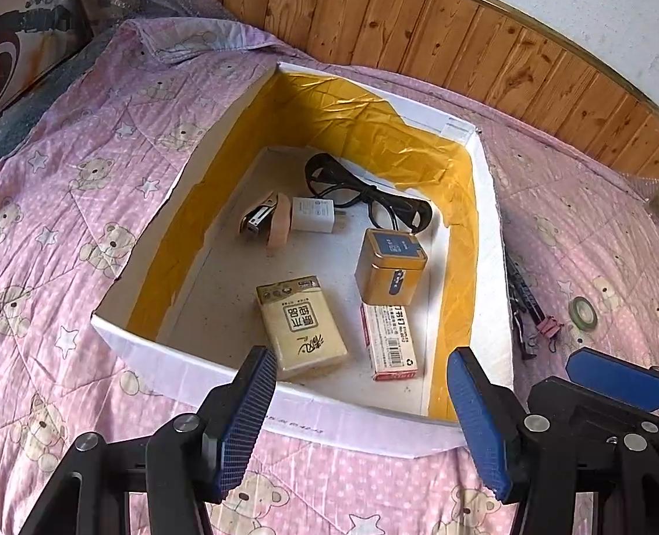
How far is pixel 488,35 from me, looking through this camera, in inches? 20 inches
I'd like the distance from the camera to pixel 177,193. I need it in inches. 9 inches
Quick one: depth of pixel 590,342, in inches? 14 inches
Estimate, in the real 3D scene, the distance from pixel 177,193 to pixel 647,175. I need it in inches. 39 inches
